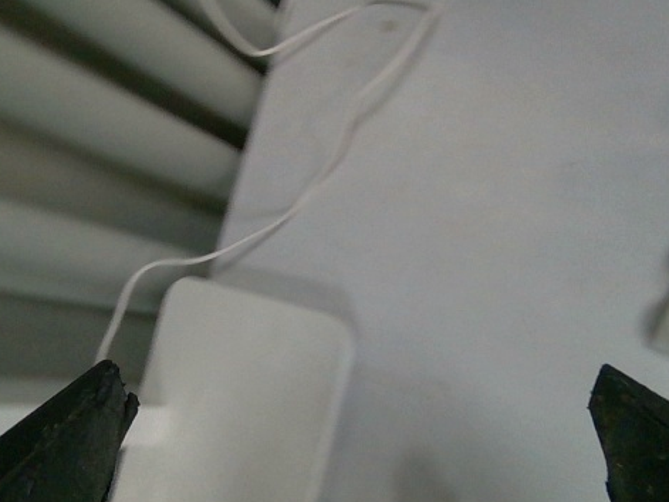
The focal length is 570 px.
Input: Tell me how far into the scene the spot at column 240, row 219 sits, measured from the camera. I need it in centimeters. Number only.
Output: 42
Input: Tell me by how much the spot at column 301, row 268 is farther from the camera than the spot at column 499, row 167. I need it in centimeters. Number only.
Output: 6
Input: Give the 3D distance separating the spot at column 301, row 268 and the spot at column 499, row 167. I need it in centimeters. Number only.
Output: 14
Input: need distance the spot at column 595, row 404 to the spot at column 173, row 421
I need it in centimeters. Number only.
Output: 34
Input: What's the depth of the spot at column 377, row 178 in this frame in centimeters? Number only.
Output: 37
Input: Between the spot at column 595, row 404 and the spot at column 173, row 421, which is further from where the shot was taken?
Output: spot at column 173, row 421
Input: Give the depth of the spot at column 134, row 128 relative to the camera. I need it in centimeters. Number only.
Output: 39
